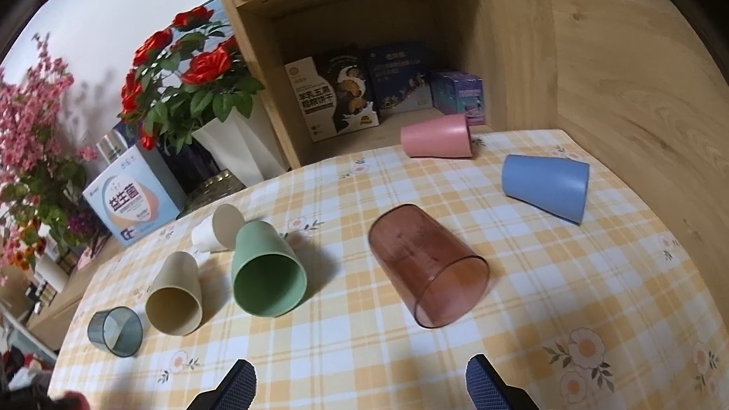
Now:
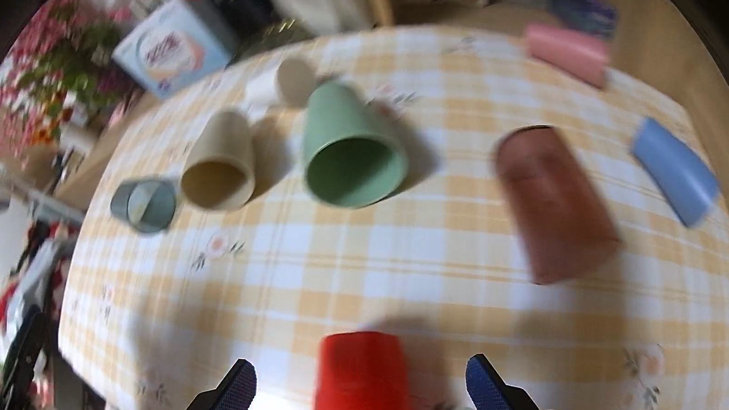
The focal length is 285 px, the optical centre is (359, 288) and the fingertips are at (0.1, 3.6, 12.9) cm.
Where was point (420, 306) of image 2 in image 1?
[337, 376]
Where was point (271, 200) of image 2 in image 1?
[217, 322]
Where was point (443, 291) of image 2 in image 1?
[353, 360]
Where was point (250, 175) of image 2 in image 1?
[199, 305]
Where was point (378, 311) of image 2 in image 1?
[304, 388]
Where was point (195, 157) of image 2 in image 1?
[155, 287]
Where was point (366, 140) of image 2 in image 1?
[276, 255]
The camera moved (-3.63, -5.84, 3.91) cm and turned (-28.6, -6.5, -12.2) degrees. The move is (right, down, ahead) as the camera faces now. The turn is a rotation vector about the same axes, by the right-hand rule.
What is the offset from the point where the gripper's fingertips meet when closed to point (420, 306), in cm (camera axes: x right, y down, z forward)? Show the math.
In image 1: (337, 376)
Lens distortion: small
Without the rotation = (337, 376) rotated by (28.6, 6.5, 12.2) degrees = (367, 228)
Shift in y = 228 − 306 = -78 px
Pixels from centre = 228 − 288 = -60 px
Depth = (focal length × move down − pixels from centre × move ahead) / shift = (285 × (-5.84) − (-60) × 3.91) / (-78) = (-1664.4 − (-234.6)) / (-78) = -1429.8 / (-78) = 18.3 cm
Right of the camera = (x − centre x) × depth / focal length = (420 − 359) × 18.3 / 285 = 3.9 cm
Down from the camera = (y − centre y) × depth / focal length = (306 − 288) × 18.3 / 285 = 1.2 cm
Offset = (right, down, depth) − fingertips = (3.9, 1.2, 18.3) − (0.1, 3.6, 12.9) = (3.8, -2.4, 5.4) cm
Between the fingers? no
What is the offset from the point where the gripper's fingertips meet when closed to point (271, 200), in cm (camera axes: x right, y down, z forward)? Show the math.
In image 1: (217, 322)
Lens distortion: too large to triangulate
Depth by eye ≈ 24.7 cm
Right of the camera ≈ -8.1 cm
Down from the camera ≈ -8.1 cm
Offset = (right, down, depth) − fingertips = (-8.1, -8.1, 24.7) − (0.1, 3.6, 12.9) = (-8.2, -11.7, 11.8) cm
Between the fingers? no
